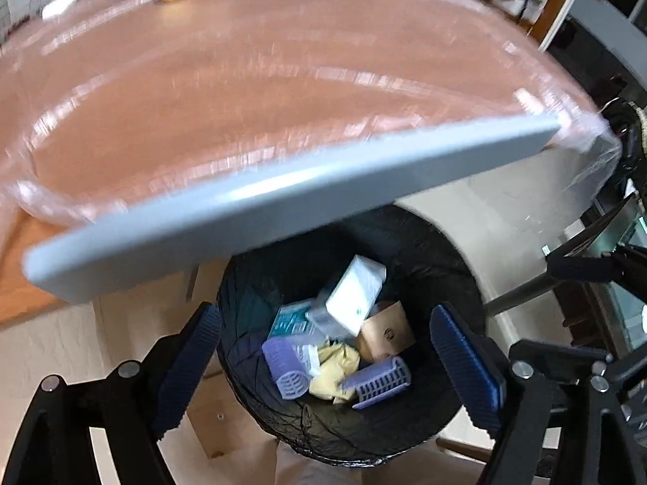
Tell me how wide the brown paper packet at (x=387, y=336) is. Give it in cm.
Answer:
A grasp on the brown paper packet at (x=387, y=336) requires a jaw opening of about 6.4 centimeters.
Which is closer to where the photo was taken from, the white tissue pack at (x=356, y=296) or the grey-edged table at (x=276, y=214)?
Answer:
Comparing the white tissue pack at (x=356, y=296) with the grey-edged table at (x=276, y=214), the nearer to the camera is the grey-edged table.
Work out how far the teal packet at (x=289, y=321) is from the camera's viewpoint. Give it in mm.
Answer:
The estimated depth of the teal packet at (x=289, y=321) from the camera is 353 millimeters.
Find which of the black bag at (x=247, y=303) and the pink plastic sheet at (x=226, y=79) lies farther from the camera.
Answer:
Given the black bag at (x=247, y=303) and the pink plastic sheet at (x=226, y=79), the farther one from the lens is the black bag.
